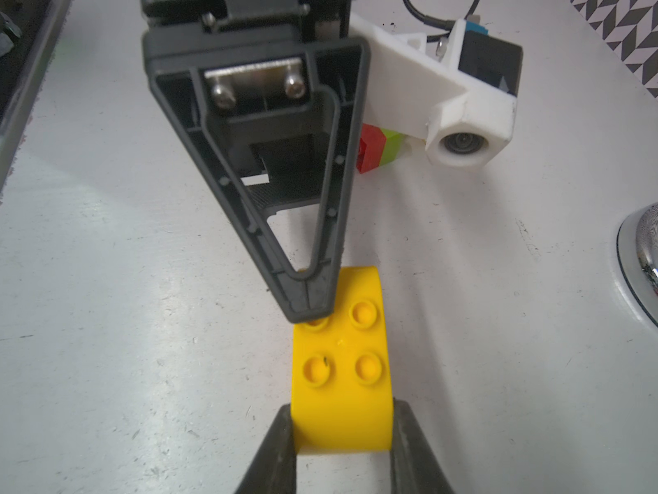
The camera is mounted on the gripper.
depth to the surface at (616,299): 23.9 centimeters.
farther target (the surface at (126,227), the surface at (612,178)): The surface at (612,178).
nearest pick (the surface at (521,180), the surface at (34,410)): The surface at (34,410).
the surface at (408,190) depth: 25.9 centimeters.
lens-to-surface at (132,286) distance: 18.3 centimeters.
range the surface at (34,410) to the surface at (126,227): 11.4 centimeters.
